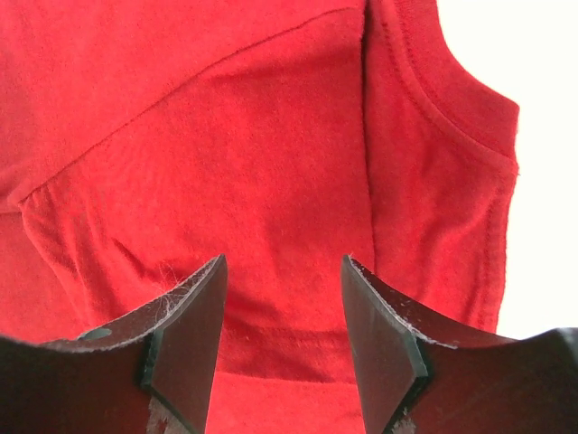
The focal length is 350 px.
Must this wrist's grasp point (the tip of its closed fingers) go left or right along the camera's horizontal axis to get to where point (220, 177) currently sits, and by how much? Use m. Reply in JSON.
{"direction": "left", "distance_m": 0.032}

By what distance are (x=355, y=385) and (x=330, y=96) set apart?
0.469ft

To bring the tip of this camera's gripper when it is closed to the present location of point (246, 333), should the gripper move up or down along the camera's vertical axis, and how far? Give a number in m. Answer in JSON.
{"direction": "down", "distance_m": 0.041}

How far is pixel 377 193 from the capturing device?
16.4 centimetres

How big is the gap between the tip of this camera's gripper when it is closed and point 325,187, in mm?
45

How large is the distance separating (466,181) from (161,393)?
5.48 inches

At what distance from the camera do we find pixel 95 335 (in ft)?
0.24

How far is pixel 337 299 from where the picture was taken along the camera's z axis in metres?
0.18

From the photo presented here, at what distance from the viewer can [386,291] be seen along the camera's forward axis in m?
0.10

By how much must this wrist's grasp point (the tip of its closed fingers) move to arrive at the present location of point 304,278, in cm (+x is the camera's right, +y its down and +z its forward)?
(1.1, 1.0, 3.0)

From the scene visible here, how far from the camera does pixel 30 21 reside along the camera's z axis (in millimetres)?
199

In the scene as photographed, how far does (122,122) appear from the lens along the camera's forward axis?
0.633 ft

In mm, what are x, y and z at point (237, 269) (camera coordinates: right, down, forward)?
(-26, 27, 186)

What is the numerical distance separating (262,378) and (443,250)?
4.57 inches

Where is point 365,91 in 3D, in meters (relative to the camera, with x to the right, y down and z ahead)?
(0.035, -0.056, 0.157)

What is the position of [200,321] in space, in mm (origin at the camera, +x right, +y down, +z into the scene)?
(-26, 31, 105)

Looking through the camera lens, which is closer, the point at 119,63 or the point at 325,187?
the point at 325,187

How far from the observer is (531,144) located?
150 mm

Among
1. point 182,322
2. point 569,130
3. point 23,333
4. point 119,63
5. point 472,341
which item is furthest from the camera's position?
point 23,333

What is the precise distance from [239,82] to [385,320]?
0.439 feet

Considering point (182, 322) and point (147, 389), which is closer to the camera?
point (147, 389)

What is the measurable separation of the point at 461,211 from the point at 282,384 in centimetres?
13.1

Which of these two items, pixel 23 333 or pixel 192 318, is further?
pixel 23 333

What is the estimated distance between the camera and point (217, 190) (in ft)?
0.60

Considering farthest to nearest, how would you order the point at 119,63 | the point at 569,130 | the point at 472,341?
1. the point at 119,63
2. the point at 569,130
3. the point at 472,341

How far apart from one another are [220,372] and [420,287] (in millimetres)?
117

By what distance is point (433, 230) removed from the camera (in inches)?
6.29
